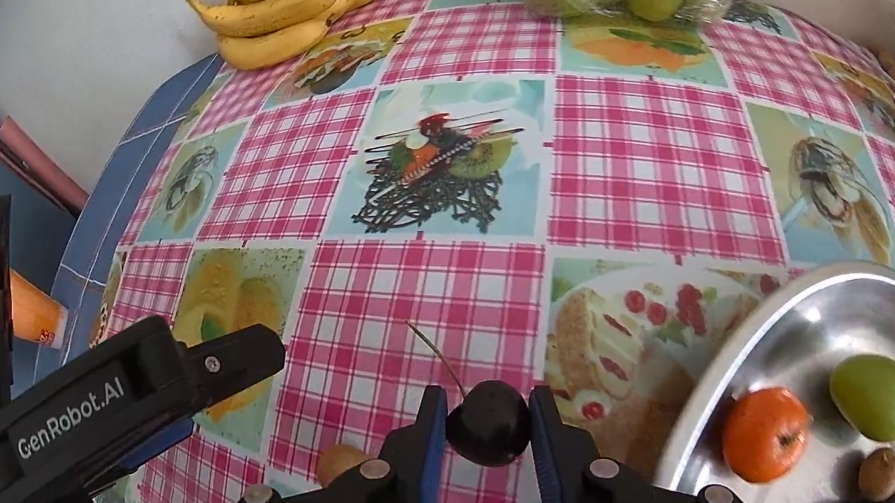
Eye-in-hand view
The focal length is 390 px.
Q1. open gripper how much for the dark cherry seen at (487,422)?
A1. 0.025m

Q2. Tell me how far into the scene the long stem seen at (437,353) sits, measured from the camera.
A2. 0.164m

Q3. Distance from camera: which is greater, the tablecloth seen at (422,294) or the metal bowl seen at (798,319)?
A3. the tablecloth

